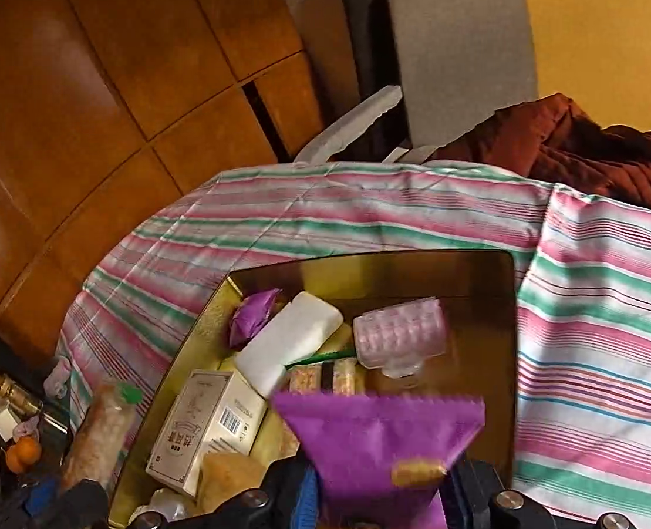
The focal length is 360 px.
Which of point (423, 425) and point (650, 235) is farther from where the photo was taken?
point (650, 235)

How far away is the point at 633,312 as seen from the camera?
20.4 cm

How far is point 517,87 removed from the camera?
0.720 m

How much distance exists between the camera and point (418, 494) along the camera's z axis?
0.293 feet

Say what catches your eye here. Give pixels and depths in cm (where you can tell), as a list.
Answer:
- white bar [289,338]: 30.4 cm
- clear blister pack [401,333]
- purple sachet [381,447]: 9.1 cm
- white box [205,430]: 22.0 cm
- gold tray [506,336]

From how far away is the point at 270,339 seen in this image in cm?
31.4

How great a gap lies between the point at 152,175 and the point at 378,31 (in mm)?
766

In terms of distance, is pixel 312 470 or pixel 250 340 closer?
pixel 312 470

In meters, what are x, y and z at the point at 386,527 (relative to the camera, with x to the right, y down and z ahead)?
(0.018, 0.084, 0.093)

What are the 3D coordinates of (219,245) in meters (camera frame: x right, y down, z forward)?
(-0.166, -0.034, 0.551)

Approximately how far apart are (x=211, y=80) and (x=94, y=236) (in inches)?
23.17

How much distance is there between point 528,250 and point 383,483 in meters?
0.272

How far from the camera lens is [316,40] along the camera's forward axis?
1.238m

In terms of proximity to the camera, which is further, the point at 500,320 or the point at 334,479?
the point at 500,320

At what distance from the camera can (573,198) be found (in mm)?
328

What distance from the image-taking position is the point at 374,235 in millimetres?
396

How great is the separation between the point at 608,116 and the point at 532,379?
0.762 metres

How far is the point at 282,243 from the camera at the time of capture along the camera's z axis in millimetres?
466
